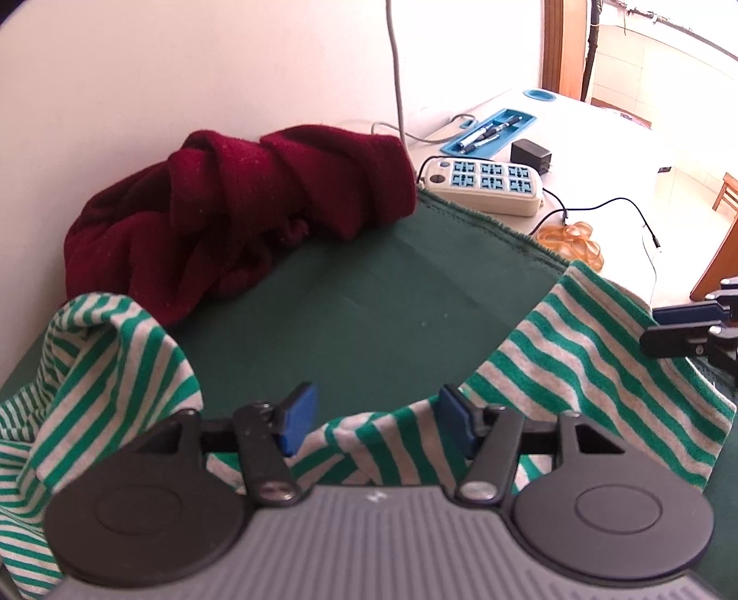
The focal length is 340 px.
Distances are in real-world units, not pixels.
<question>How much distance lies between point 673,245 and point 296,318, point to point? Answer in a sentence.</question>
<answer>The actual distance between point 673,245 and point 296,318 is close to 0.538 metres.</answer>
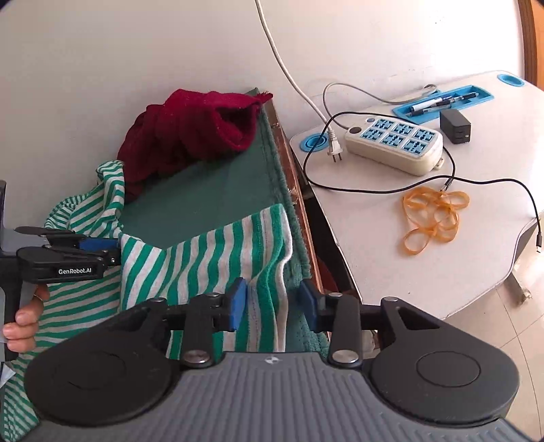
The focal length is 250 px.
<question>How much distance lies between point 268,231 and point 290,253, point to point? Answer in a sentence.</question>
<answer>The actual distance between point 268,231 and point 290,253 is close to 0.028 metres.</answer>
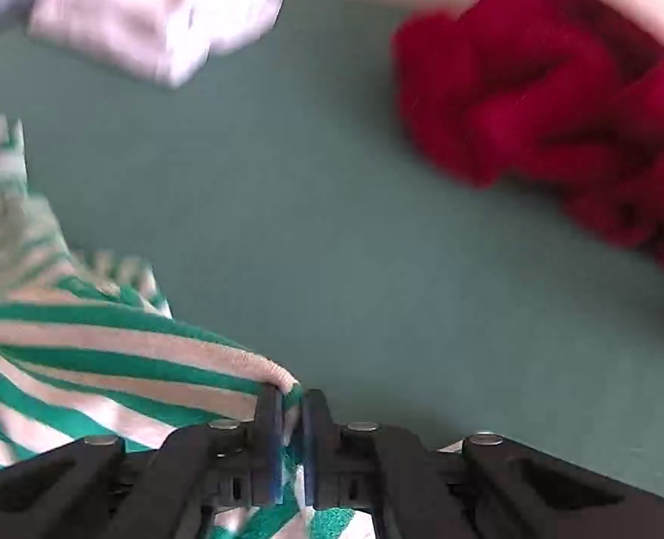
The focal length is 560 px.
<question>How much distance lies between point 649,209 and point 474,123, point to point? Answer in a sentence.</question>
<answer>The actual distance between point 649,209 and point 474,123 is close to 0.118 metres.</answer>
